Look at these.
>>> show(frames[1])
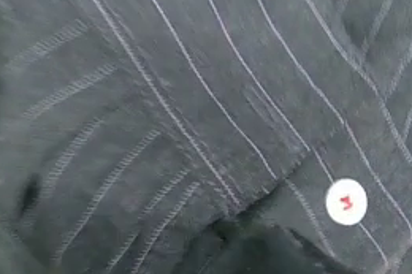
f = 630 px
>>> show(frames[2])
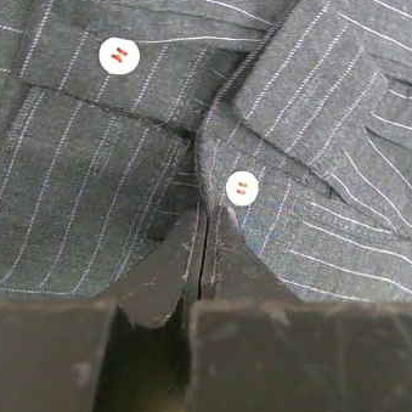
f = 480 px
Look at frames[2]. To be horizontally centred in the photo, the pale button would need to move right.
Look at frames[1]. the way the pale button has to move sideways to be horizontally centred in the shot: left.
